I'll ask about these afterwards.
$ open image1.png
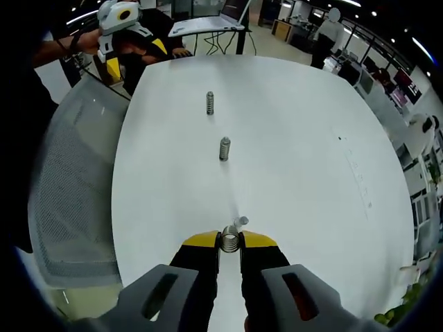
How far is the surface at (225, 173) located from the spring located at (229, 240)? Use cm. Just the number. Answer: 15.7
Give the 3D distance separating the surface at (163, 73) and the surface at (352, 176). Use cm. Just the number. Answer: 66.5
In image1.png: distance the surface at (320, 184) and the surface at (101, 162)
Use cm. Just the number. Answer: 48.9
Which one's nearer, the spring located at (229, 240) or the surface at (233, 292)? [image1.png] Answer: spring located at (229, 240)
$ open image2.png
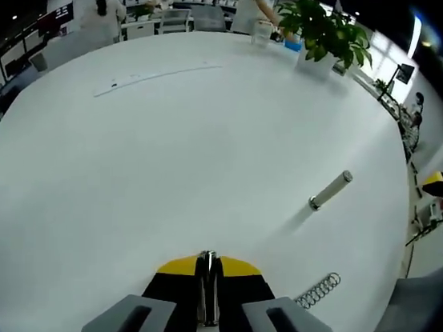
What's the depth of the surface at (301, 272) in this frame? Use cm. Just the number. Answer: 11.7
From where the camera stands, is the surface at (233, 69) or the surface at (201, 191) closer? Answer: surface at (201, 191)
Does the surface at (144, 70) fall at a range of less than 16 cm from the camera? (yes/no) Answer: No.
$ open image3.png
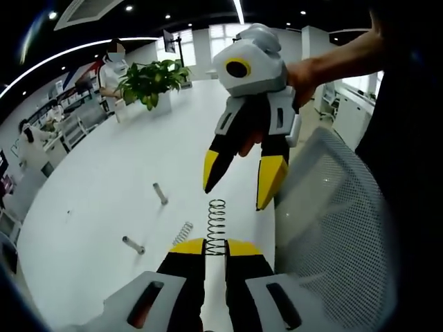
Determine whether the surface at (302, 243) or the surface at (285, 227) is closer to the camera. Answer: surface at (302, 243)
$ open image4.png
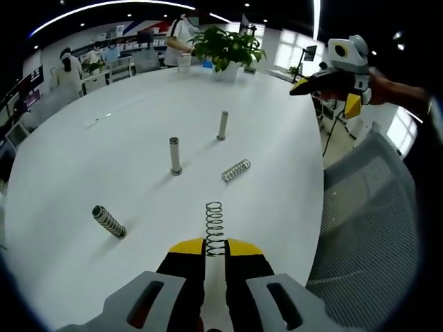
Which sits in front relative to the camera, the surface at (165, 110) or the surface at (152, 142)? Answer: surface at (152, 142)
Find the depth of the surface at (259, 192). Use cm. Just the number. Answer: 20.7
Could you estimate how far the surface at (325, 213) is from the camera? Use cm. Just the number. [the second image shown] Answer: 15.9
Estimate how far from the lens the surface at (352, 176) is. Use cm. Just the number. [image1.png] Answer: 27.0
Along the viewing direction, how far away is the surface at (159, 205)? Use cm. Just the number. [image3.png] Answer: 29.7
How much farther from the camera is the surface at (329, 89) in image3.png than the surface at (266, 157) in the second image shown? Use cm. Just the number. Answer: 169.7
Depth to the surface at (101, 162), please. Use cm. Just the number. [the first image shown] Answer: 25.8
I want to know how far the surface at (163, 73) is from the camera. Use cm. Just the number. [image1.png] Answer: 41.0
